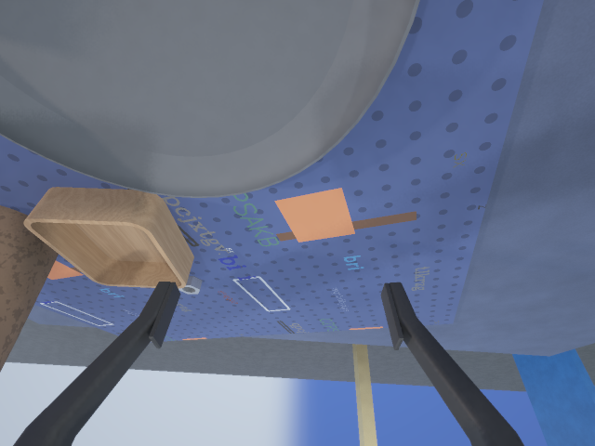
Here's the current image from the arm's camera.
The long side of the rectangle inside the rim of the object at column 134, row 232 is 7 centimeters.
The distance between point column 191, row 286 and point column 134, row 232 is 7 centimeters.
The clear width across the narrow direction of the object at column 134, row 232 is 6 centimeters.
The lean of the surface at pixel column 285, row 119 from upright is 88 deg.
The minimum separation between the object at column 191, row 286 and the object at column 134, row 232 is 2 centimeters.
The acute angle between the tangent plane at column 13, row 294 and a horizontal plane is 85 deg.
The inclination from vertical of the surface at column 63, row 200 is 0 deg.
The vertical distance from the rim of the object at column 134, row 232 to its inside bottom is 2 centimeters.
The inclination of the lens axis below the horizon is 37 deg.
